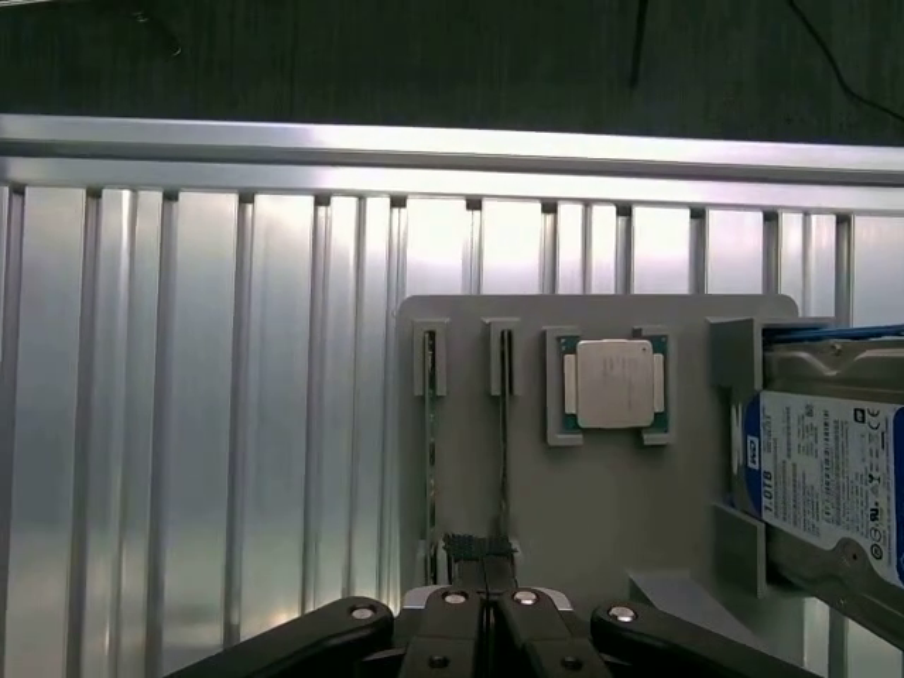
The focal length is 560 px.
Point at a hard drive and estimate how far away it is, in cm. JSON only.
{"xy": [817, 441], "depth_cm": 21.6}
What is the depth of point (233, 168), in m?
0.290
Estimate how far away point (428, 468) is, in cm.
27.3
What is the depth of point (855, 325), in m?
0.295
